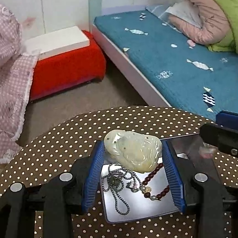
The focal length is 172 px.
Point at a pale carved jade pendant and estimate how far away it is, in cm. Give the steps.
Location: (132, 149)
Edge pixels: (104, 145), (159, 157)
Apparent size = sqrt((159 - 104)^2 + (157 - 145)^2) = 56 px
Real size: about 4.1 cm
Distance from the camera = focal length * real size / apparent size = 172 * 4.1 / 56 = 12.6 cm
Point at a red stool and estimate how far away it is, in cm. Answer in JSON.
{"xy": [68, 67], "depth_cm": 109.9}
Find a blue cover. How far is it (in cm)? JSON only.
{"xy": [188, 56], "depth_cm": 102.3}
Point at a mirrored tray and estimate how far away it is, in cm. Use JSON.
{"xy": [147, 209], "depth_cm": 20.6}
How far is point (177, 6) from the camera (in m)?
1.191
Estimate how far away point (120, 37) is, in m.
1.071
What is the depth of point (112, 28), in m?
1.152
